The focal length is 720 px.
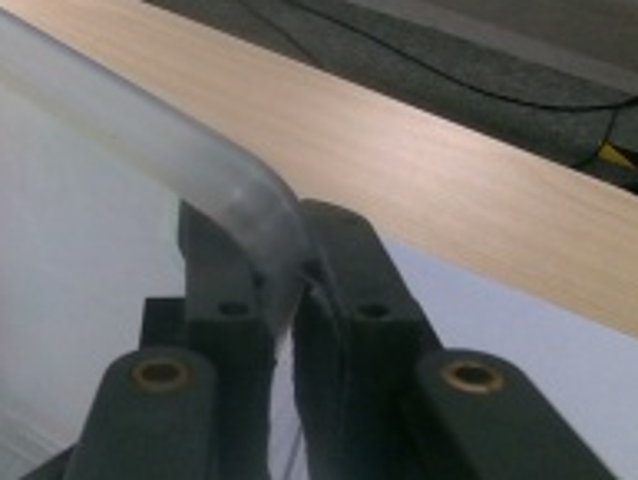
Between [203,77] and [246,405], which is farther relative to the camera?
[203,77]

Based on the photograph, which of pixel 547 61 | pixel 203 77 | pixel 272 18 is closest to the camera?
pixel 203 77

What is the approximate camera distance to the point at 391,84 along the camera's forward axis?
4.875 ft

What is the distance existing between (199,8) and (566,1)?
0.855 m

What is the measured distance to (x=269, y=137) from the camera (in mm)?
330

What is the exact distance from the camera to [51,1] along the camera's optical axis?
1.116 ft

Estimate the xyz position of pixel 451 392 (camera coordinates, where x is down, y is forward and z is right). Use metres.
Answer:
(0.014, 0.070, 0.012)

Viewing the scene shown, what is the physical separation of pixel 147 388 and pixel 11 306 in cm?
10.2

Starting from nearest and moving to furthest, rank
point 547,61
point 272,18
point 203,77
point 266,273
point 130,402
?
point 130,402, point 266,273, point 203,77, point 272,18, point 547,61

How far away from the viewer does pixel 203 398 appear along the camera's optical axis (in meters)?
0.064

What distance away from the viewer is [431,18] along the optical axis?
160.0 cm

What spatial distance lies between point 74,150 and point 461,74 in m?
1.534

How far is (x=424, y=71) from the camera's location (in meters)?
1.530

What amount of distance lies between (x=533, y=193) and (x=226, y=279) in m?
0.293

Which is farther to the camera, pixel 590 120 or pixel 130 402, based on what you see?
pixel 590 120

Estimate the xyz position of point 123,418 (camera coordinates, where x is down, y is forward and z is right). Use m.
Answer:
(0.015, 0.061, -0.017)

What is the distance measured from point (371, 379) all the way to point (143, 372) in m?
0.024

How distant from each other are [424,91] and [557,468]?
1488 millimetres

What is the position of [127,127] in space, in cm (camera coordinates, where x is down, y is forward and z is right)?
(-1.3, 8.3, -2.3)

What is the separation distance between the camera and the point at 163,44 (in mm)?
344

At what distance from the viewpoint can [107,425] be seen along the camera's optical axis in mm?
60

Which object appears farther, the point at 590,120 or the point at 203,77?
the point at 590,120

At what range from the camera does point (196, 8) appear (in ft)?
4.790
